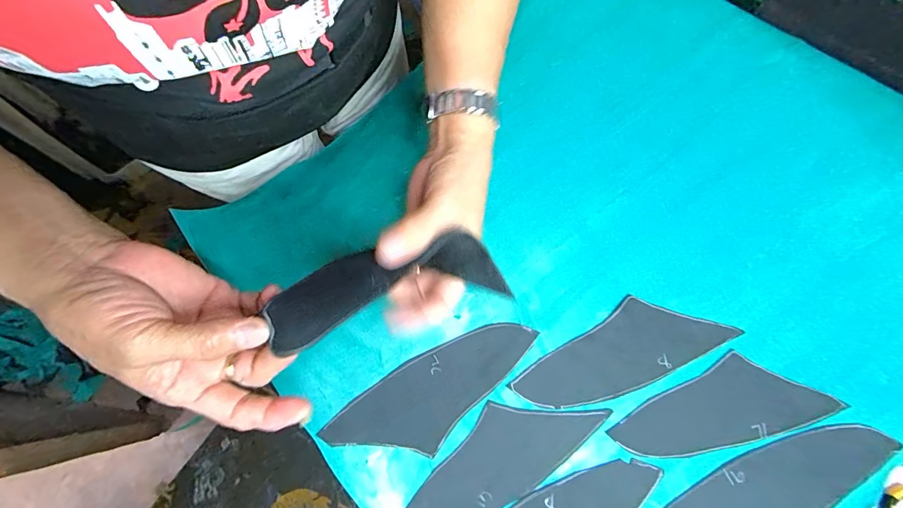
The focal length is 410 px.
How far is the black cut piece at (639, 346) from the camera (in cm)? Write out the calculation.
Edges: (510, 387), (741, 331)
True size: about 20.7 cm
Apparent size = sqrt((741 - 510)^2 + (387 - 331)^2) = 238 px
Depth = focal length * true size / apparent size = 410 * 20.7 / 238 = 35.7 cm
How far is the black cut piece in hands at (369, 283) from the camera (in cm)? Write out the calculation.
Edges: (264, 319), (491, 259)
True size: about 14.7 cm
Apparent size = sqrt((491 - 264)^2 + (319 - 259)^2) = 235 px
Depth = focal length * true size / apparent size = 410 * 14.7 / 235 = 25.6 cm
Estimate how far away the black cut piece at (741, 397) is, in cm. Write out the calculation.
Edges: (608, 433), (844, 405)
True size: about 20.3 cm
Apparent size = sqrt((844 - 608)^2 + (433 - 405)^2) = 238 px
Depth = focal length * true size / apparent size = 410 * 20.3 / 238 = 35.0 cm
